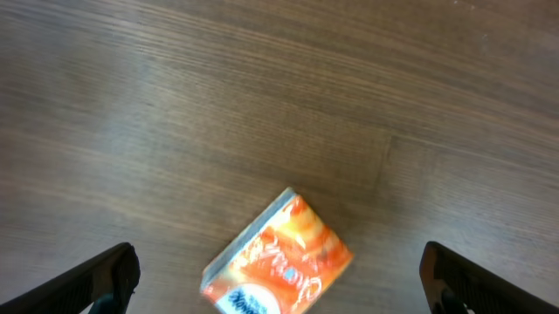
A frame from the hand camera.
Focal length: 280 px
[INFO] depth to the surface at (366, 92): 19.5 centimeters
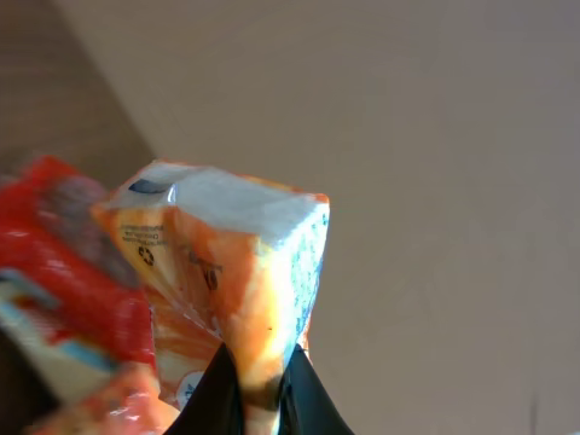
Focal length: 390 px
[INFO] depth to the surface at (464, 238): 41.0 centimeters
